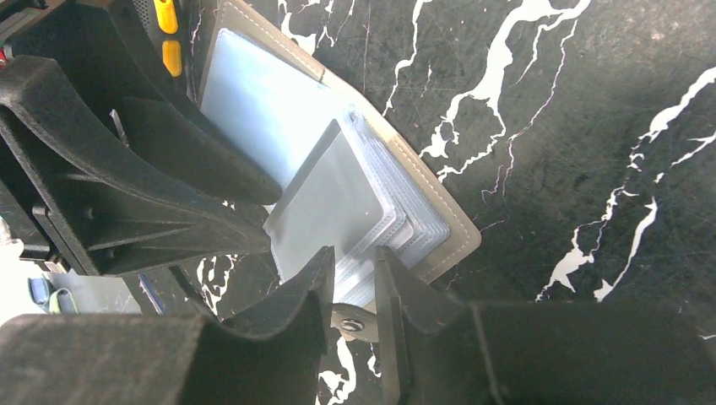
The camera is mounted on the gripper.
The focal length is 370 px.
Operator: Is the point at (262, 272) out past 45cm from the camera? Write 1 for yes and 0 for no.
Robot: 0
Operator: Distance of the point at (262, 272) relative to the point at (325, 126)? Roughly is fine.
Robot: ~13cm
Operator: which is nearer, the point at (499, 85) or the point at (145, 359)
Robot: The point at (145, 359)
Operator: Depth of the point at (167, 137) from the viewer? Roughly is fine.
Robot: ~18cm
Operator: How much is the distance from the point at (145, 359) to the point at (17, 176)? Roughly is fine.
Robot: ~15cm
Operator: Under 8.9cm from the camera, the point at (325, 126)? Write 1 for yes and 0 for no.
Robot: 0
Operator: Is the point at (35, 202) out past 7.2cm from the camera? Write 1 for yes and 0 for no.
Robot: 1
